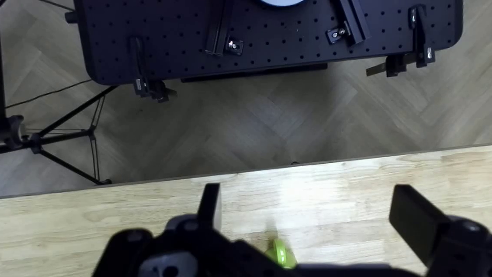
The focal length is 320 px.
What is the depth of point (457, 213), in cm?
72.4
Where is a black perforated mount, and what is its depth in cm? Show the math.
Pixel: (278, 35)
Endpoints: (81, 42), (455, 42)
Size in the image = 455 - 81 = 374 px
True size ≈ 70.1 cm
Distance from the camera = focal length × true size / size in the image = 320 × 70.1 / 374 = 60.0 cm
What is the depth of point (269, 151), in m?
1.381
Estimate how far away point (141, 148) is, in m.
1.357
